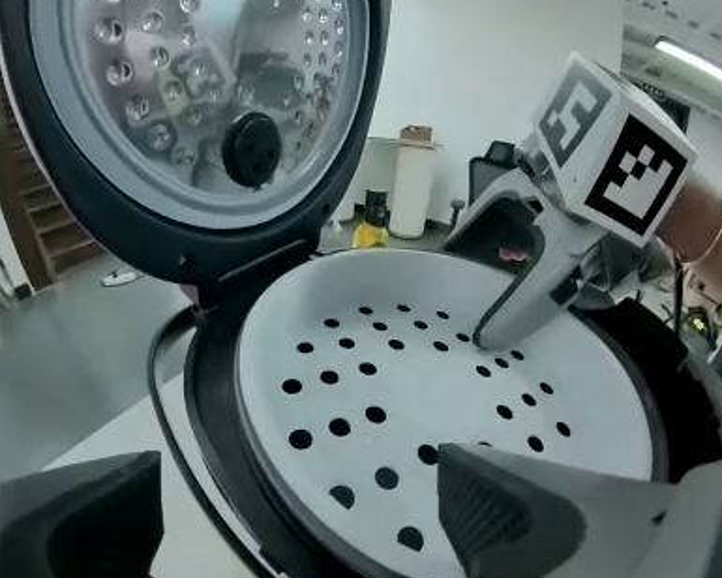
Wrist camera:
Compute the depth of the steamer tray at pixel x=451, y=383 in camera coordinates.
5.7 inches.
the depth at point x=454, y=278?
9.5 inches.
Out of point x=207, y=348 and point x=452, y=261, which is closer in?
Point x=207, y=348.
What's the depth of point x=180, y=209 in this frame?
4.8 inches.
